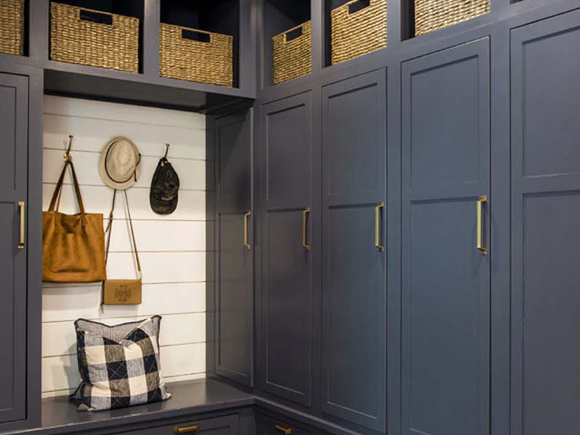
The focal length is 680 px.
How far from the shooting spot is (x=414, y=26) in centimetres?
273

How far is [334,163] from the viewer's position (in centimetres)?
298

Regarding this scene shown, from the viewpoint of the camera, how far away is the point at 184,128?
3.88m

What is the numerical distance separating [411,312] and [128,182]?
176 cm

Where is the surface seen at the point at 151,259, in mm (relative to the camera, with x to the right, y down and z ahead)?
(-752, 228, 3754)

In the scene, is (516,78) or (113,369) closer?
(516,78)

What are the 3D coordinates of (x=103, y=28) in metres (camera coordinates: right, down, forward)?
(-0.86, -0.87, 3.19)

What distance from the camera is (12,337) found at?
291 cm

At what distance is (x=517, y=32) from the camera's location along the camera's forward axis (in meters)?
2.18

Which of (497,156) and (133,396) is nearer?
(497,156)

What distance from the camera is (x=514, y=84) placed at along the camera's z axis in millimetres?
2178

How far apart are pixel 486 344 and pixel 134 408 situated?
1781 mm

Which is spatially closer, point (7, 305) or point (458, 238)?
point (458, 238)

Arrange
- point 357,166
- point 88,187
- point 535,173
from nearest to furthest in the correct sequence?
point 535,173, point 357,166, point 88,187

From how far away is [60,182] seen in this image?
349cm

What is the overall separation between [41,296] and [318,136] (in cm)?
145

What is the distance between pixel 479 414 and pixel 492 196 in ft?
2.41

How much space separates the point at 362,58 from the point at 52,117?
164 centimetres

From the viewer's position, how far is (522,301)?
214cm

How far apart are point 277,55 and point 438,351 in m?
1.74

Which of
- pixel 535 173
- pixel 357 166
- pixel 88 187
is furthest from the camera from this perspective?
pixel 88 187

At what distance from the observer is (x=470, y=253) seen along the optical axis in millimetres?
2331

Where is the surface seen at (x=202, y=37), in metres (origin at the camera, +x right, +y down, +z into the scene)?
(-0.48, -1.00, 3.82)
